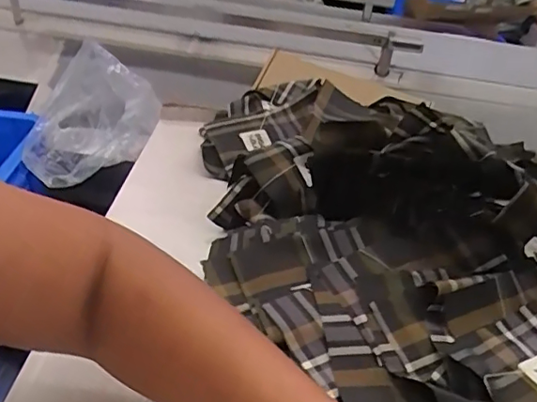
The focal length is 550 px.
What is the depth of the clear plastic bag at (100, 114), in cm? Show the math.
Endpoints: (122, 63), (48, 187)
Actual size ≈ 19.8 cm
Size in the image = √((122 − 48)² + (187 − 63)²) = 144 px
Distance = focal length × actual size ÷ size in the image = 550 × 19.8 ÷ 144 = 75.6 cm
